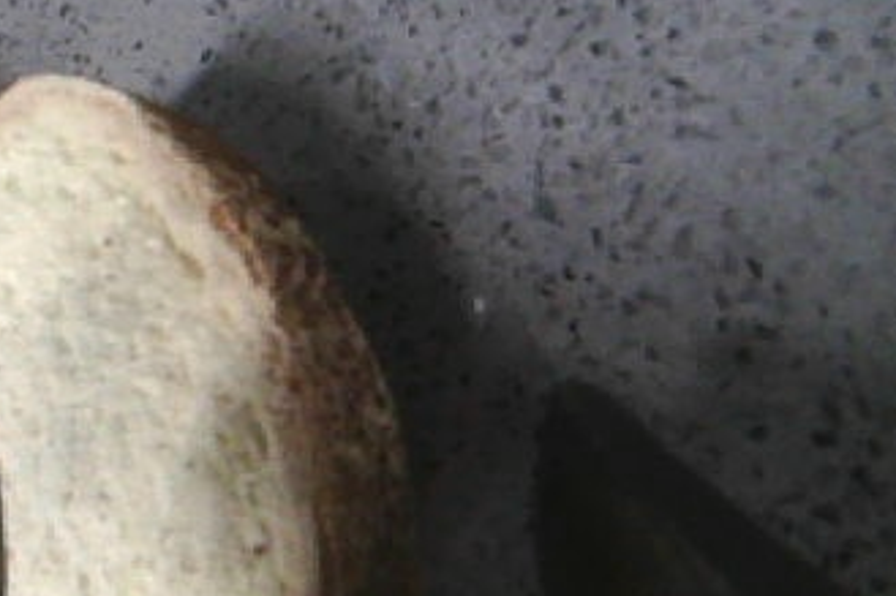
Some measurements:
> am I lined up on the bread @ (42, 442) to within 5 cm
Yep.
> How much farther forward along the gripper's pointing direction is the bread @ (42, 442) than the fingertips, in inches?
Around 1.6 in.
